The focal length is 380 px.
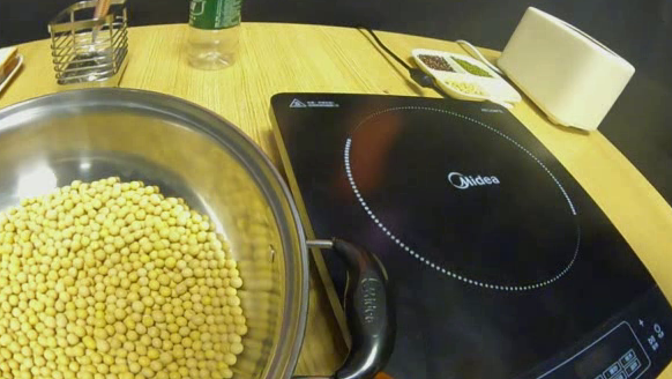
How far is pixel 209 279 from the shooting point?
0.651 ft

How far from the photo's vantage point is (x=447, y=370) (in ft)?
0.507

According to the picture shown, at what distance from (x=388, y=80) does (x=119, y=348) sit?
0.456 m

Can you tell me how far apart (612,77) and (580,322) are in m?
0.449

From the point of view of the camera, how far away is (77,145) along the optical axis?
219 mm

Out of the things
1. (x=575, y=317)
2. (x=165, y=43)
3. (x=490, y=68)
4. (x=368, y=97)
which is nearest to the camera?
(x=575, y=317)

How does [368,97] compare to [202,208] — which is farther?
[368,97]

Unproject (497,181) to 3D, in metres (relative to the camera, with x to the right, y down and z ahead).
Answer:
(0.126, -0.007, 0.270)

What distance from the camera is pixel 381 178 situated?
0.797 ft

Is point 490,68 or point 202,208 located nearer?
point 202,208

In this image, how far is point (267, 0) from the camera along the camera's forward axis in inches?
23.20

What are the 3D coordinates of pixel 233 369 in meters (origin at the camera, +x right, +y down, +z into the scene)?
(-0.054, 0.104, 0.164)

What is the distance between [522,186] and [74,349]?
33.7cm

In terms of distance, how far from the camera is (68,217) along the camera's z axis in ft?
0.652

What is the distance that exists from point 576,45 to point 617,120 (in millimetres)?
461

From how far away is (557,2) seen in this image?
2.235ft

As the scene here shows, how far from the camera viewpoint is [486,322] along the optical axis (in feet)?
0.584

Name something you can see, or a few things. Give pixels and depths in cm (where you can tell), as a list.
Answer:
- flat black induction cooktop (475, 242): 21.9 cm
- white box-shaped appliance (566, 66): 44.9 cm
- pale wooden table (629, 220): 36.9 cm
- wire mesh holder (88, 44)
